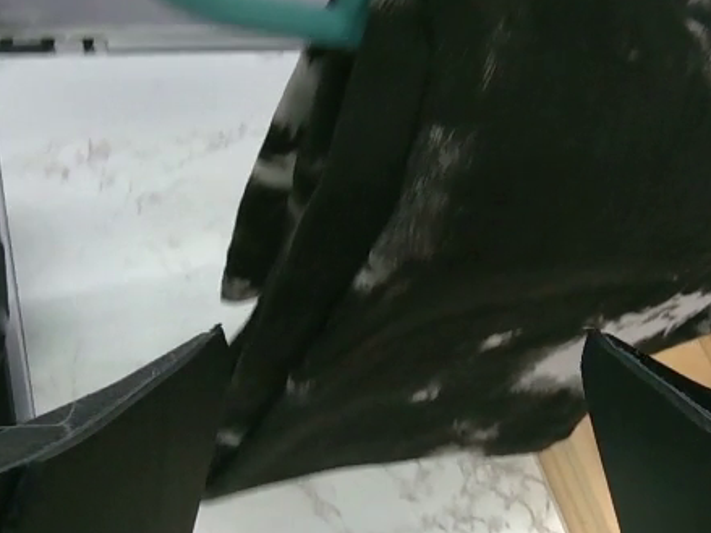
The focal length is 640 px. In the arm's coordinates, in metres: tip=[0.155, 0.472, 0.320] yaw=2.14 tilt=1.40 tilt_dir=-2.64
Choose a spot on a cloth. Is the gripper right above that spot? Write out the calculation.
Cloth: pixel (551, 151)
Spot straight below the gripper: (231, 519)
Offset right in the image: about 0.014 m
Offset up in the image: about 0.026 m
Image right, in the arm's axes = (cos(yaw), sin(yaw)) = (cos(2.14), sin(2.14)) = (-0.539, 0.842)
Image up, in the arm's axes = (-sin(yaw), cos(yaw)) = (-0.842, -0.539)
Move = offset right * image right + offset up * image up = 0.014 * (-0.539, 0.842) + 0.026 * (-0.842, -0.539) = (-0.029, -0.002) m
New position = tip + move = (0.155, 0.472) + (-0.029, -0.002) = (0.126, 0.470) m
Length of the move = sqrt((-0.029)^2 + (-0.002)^2) = 0.029 m
Lined up (within 0.02 m)? 0.029 >= 0.02, so no
